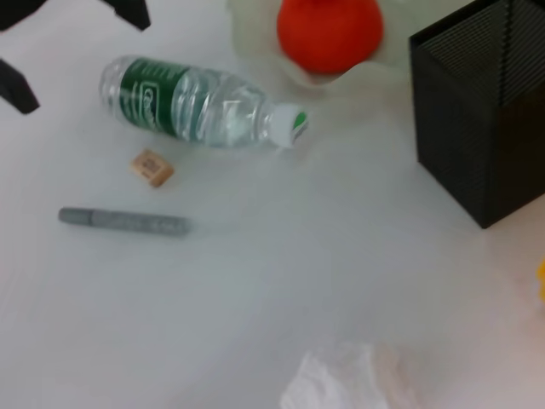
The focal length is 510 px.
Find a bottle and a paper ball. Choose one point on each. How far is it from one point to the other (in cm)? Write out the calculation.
Bottle: pixel (192, 101), depth ~ 38.5 cm
Paper ball: pixel (341, 379), depth ~ 30.0 cm
Difference in the image plane ~ 20.4 cm
Depth difference = 38.5 - 30.0 = 8.5 cm
Straight-line distance = sqrt(difference in the image plane**2 + depth difference**2) = sqrt(20.4**2 + 8.5**2) = 22.1 cm
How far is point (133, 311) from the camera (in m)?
0.360
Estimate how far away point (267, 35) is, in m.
0.445
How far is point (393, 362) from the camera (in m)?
0.298
